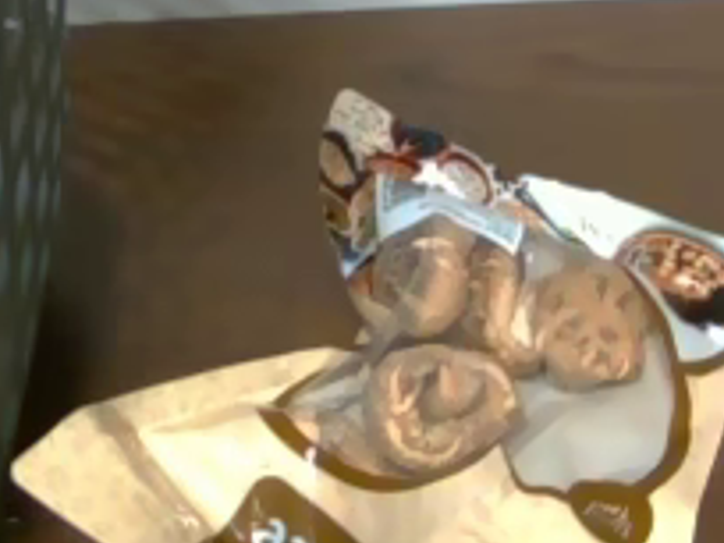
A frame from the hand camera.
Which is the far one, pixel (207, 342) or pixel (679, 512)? pixel (207, 342)
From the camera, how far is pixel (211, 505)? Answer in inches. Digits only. 11.7
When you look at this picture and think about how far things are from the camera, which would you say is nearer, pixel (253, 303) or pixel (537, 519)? pixel (537, 519)
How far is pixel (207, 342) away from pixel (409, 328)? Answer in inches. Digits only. 3.3
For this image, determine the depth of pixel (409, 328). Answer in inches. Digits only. 13.5
